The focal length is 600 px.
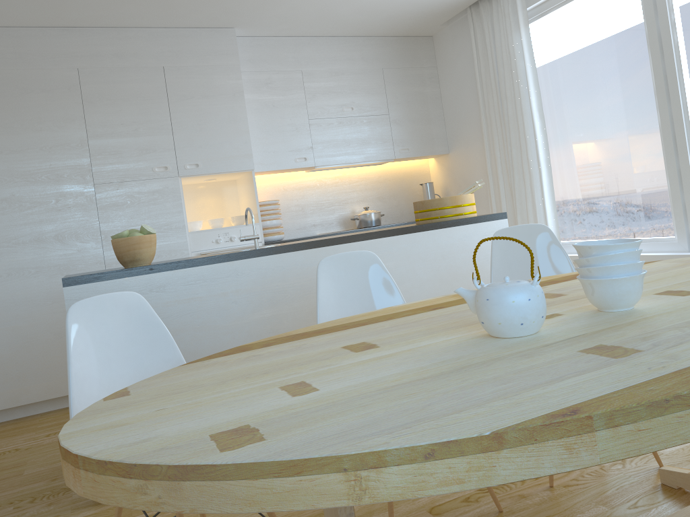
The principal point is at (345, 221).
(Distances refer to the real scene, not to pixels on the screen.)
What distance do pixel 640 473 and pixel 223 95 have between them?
3.81 m

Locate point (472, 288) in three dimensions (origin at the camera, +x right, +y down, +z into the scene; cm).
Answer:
(72, 39, 340)

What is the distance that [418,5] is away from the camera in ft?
16.0

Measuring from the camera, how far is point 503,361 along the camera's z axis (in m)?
1.07

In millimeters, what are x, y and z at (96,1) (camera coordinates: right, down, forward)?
(-1640, -1454, 3939)

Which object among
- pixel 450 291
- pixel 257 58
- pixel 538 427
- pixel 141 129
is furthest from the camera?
pixel 257 58

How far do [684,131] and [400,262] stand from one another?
1.95 meters

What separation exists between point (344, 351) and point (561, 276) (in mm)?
1047

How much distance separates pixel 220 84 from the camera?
4.72m

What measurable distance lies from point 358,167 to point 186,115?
6.03 feet

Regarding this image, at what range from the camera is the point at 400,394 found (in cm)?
96

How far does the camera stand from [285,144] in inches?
202

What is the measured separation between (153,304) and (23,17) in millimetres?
2559

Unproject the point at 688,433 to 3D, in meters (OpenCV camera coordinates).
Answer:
(0.45, 0.28, 0.79)

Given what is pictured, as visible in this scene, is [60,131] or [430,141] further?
[430,141]

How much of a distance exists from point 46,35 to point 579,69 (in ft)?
12.6

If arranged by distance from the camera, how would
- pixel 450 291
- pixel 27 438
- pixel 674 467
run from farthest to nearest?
pixel 27 438
pixel 450 291
pixel 674 467

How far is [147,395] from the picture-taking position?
1.19 m

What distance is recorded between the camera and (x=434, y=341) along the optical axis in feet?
4.30

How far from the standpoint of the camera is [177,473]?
0.79 metres

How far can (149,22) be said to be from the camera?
444 cm

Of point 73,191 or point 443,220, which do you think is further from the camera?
point 73,191

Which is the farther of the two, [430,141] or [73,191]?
[430,141]
